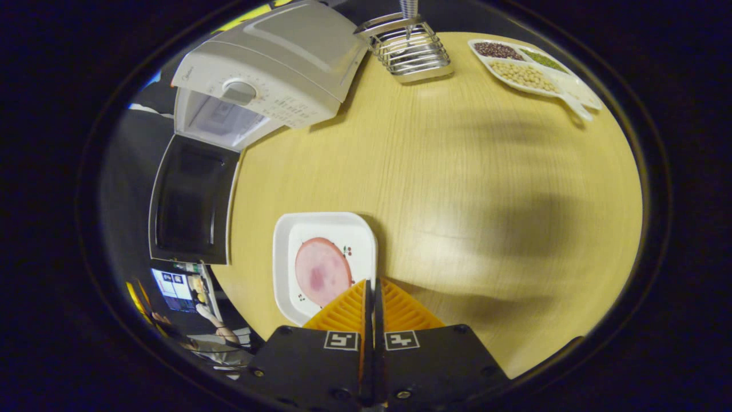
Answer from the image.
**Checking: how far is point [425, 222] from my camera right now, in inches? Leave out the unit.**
5.4

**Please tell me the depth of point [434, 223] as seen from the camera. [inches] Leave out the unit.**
5.3

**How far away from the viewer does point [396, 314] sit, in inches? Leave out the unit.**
3.7

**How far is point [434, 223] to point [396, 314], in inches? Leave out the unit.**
3.1

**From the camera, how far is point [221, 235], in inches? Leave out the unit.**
14.7

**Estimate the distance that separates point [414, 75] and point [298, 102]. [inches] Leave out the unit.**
5.1

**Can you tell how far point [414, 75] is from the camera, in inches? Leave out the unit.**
5.6

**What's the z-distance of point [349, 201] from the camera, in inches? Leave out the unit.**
7.1

